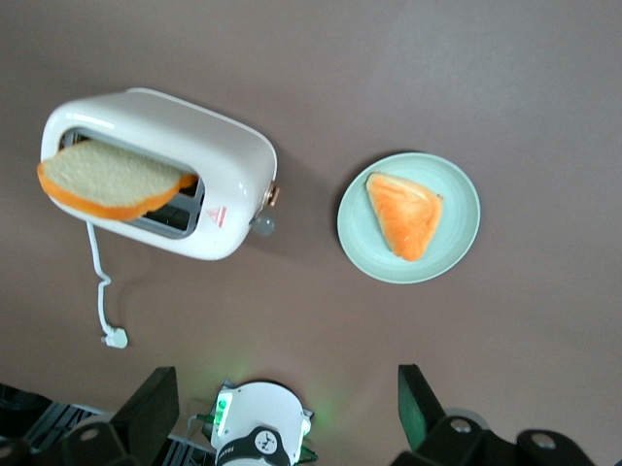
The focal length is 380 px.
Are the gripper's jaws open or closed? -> The gripper is open, with its two dark jaws spread apart.
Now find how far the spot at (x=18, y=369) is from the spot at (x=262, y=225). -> around 681 millimeters
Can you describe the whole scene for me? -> A white toaster with a slice of bread in its slot lies on a plain brownish-grey surface, with its white cord and plug beside it. To its right, a pale green plate holds a triangular golden-brown piece of food. Dark gripper jaws and a white device with a green light show along the bottom edge.
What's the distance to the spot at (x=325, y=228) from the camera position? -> around 578 millimeters
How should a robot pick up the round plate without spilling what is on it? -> Grip it gently by the rim and keep it level while lifting.
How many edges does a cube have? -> Twelve edges
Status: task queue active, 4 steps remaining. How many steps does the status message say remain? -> 4 steps
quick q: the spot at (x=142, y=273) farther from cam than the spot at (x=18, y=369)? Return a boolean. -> false
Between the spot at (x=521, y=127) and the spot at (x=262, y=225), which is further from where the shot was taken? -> the spot at (x=521, y=127)
